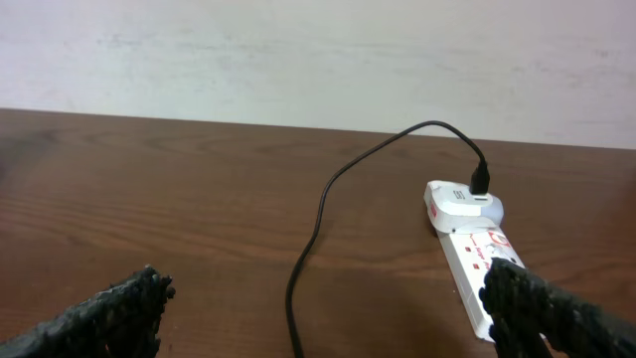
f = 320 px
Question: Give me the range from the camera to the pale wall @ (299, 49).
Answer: 54.8 centimeters

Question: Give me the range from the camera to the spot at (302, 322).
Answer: 26.7 centimeters

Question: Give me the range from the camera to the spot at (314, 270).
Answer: 31.6 centimeters

